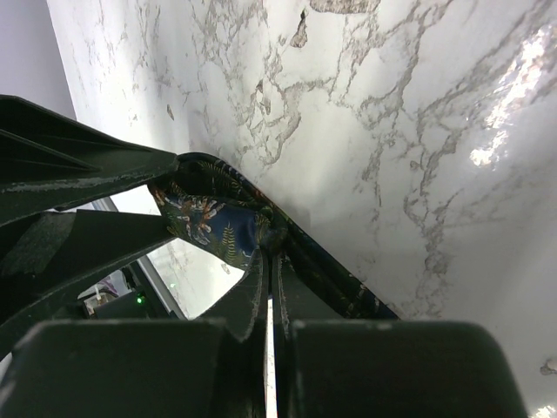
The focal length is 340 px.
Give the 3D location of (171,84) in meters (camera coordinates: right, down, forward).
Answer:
(-0.061, -0.073, 0.198)

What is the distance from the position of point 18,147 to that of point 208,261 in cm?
13.3

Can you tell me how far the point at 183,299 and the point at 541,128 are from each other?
0.316 metres

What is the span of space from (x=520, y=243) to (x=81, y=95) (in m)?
0.479

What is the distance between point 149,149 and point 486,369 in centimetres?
16.2

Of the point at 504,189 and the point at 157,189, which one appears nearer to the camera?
the point at 504,189

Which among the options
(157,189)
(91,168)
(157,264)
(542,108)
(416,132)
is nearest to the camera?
(542,108)

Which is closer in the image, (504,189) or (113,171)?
(504,189)

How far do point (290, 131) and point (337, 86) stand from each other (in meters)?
0.029

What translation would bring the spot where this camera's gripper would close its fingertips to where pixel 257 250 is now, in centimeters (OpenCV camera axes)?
(-0.6, -0.4, -0.7)

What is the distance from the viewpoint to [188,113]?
19.2 cm

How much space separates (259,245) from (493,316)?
8.4cm

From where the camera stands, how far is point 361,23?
0.297ft

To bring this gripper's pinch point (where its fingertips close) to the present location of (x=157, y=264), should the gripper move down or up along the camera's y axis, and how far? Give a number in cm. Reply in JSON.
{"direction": "down", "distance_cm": 3.9}

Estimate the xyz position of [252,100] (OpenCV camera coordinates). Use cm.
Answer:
(-1.0, -4.5, 14.0)

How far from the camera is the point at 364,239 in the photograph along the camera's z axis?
0.375 feet

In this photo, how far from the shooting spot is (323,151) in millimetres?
117

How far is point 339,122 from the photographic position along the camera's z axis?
107 millimetres

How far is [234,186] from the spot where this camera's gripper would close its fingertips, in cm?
4.0

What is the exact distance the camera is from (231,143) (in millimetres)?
164

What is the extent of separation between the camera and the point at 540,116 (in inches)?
2.61

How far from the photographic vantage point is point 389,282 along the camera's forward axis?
11.1 cm

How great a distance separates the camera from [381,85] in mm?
92

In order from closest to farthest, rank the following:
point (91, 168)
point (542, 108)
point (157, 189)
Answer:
point (542, 108)
point (91, 168)
point (157, 189)

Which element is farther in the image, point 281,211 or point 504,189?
point 281,211

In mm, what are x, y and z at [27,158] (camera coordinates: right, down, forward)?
(-105, -22, 142)

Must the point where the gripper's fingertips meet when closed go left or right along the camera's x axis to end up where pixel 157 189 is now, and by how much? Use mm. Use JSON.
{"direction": "left", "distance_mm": 56}
